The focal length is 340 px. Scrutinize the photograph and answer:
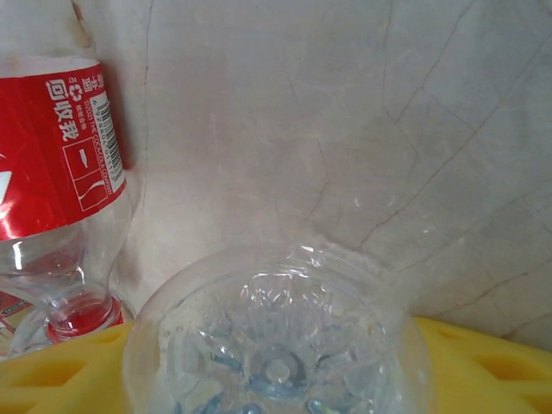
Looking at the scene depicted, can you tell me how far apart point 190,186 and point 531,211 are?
0.323 feet

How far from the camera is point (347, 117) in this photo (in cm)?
7.8

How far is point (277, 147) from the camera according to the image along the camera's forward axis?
0.304 feet

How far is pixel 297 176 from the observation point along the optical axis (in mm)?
93

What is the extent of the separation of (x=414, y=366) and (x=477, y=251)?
0.107ft

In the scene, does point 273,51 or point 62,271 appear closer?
point 273,51

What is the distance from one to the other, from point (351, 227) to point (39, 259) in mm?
105

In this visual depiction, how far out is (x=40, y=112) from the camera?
9.2cm

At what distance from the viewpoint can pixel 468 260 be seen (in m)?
0.075

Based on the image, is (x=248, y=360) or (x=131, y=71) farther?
(x=131, y=71)

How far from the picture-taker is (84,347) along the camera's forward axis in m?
0.073

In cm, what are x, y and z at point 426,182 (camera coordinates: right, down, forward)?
(3.3, -0.6, 7.3)

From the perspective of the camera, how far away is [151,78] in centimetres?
11.1

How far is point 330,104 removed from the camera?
0.258 feet

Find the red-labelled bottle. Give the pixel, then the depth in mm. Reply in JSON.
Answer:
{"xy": [53, 147], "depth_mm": 97}

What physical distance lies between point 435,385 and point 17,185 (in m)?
0.118

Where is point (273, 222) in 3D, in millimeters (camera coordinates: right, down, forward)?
(1, 5, 105)
